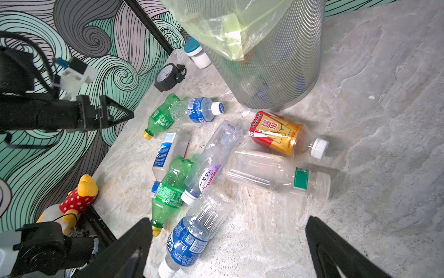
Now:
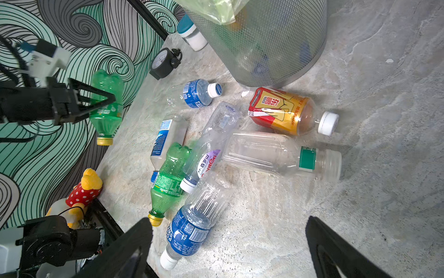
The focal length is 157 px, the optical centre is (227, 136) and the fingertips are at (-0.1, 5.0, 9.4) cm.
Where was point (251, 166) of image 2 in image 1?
[250, 182]
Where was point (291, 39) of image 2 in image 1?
[289, 71]
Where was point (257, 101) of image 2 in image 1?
[258, 124]
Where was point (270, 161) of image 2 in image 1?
[267, 179]
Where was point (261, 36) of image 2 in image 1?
[264, 68]
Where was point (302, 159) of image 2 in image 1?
[296, 179]
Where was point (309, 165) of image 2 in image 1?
[302, 185]
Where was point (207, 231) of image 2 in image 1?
[206, 243]
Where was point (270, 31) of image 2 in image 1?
[271, 65]
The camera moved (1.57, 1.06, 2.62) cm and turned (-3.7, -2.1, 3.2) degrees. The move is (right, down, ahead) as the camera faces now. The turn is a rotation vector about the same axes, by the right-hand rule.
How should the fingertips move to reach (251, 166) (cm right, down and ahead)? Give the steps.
In image 1: (250, 182)
Lens distortion: small
Without the rotation = (250, 182) rotated by (3.7, 2.1, -3.2) degrees = (258, 170)
Parallax in x = 258 - 251 = 7 px, too small to triangulate
Depth ≈ 23.2 cm
Right of the camera ≈ 3.6 cm
Down from the camera ≈ 4.1 cm
Offset = (right, down, depth) - fingertips = (3.6, 4.1, 23.2) - (-0.1, 5.0, 9.4) = (3.7, -0.9, 13.8) cm
Between the fingers? no
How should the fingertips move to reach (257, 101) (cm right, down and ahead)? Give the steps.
In image 1: (258, 124)
Lens distortion: small, but non-square pixels can throw off triangulation
Depth ≈ 26.8 cm
Right of the camera ≈ 5.2 cm
Down from the camera ≈ -5.6 cm
Offset = (right, down, depth) - fingertips = (5.2, -5.6, 26.8) - (-0.1, 5.0, 9.4) = (5.3, -10.6, 17.4) cm
Between the fingers? no
